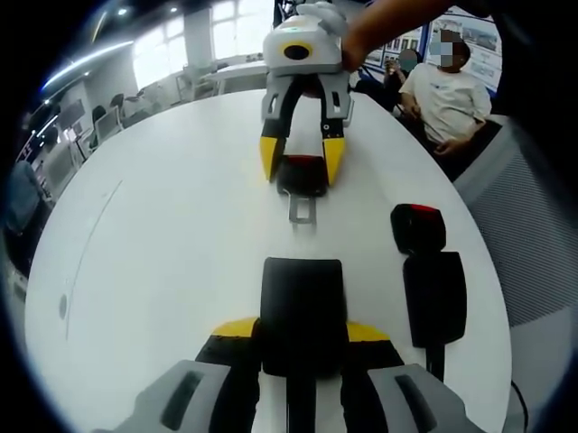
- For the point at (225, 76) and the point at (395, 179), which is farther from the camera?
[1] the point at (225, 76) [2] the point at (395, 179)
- 1
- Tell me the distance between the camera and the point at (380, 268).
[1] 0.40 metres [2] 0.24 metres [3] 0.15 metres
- 3
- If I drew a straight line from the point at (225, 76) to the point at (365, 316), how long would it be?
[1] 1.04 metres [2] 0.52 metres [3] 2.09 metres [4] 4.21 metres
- 3
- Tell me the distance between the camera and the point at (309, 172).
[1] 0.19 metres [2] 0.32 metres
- 1
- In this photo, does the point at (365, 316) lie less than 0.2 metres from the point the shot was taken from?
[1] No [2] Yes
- 2
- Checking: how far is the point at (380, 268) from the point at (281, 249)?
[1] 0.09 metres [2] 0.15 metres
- 1
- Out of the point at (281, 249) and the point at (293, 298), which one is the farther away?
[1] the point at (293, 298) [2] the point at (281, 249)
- 2
